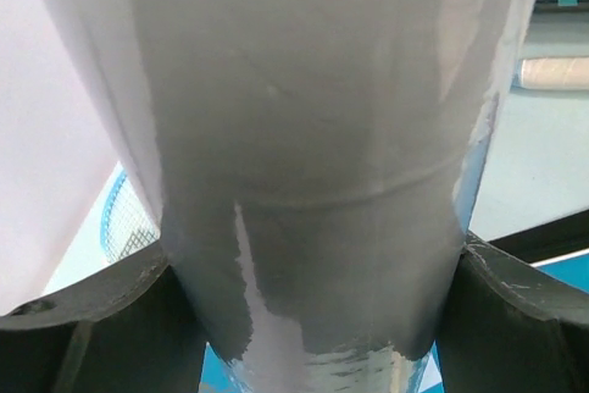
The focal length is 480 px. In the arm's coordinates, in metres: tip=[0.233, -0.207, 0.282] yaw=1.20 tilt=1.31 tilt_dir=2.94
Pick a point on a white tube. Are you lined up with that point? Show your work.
White tube: at (315, 109)
Where the gripper would land if lowered straight down: (515, 294)
Gap right in the image ≈ 0.051 m, after correcting for the viewing angle (in raw pixels, the point is left of the landing spot)
Gap up in the image ≈ -0.012 m, after correcting for the viewing angle (in raw pixels, the point is above the landing spot)
Image right, in the arm's axes = (cos(yaw), sin(yaw)) = (cos(1.20), sin(1.20)) = (0.362, 0.932)
Image up, in the arm's axes = (-sin(yaw), cos(yaw)) = (-0.932, 0.362)
Move = gap right * image right + gap up * image up = 0.051 * (0.362, 0.932) + (-0.012) * (-0.932, 0.362) = (0.030, 0.043) m
Goal = tip + move = (0.233, -0.207) + (0.030, 0.043) = (0.263, -0.164) m
Length of the move = sqrt(0.030^2 + 0.043^2) = 0.052 m
Lined up (within 0.02 m)? 0.052 >= 0.02, so no
